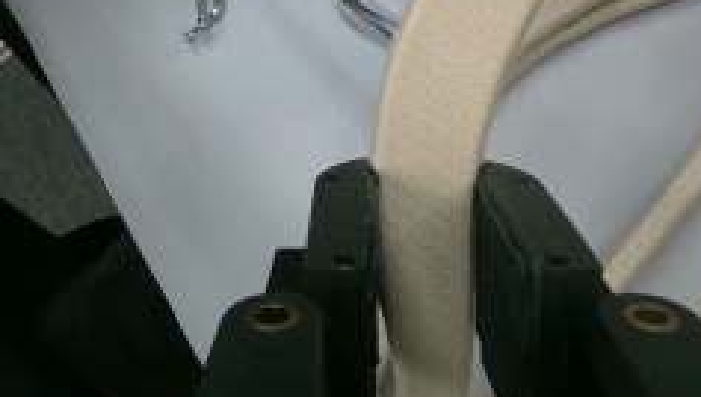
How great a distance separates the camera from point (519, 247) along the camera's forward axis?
0.077 meters

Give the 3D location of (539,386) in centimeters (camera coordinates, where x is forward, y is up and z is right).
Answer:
(7.5, -2.2, 2.2)

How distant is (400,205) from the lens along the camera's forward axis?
0.094m

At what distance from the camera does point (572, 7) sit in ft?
0.509

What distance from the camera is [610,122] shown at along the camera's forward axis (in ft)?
0.494

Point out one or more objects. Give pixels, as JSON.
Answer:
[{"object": "cream hanger", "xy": [480, 10]}]

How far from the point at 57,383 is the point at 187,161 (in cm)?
14.3

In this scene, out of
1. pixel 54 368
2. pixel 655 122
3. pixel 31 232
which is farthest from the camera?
pixel 31 232

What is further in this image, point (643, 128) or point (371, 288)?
point (643, 128)

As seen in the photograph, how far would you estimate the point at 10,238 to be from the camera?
0.418 meters

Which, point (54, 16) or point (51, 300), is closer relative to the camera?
point (54, 16)

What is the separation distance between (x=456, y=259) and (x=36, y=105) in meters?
1.260

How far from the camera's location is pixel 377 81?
173 mm

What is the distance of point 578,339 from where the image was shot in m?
0.072

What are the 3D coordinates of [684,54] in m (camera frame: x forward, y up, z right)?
(0.150, 0.034, 0.080)

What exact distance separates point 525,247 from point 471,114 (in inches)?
0.95

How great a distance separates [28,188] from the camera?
1.128 meters

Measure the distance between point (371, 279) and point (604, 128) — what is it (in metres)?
0.097
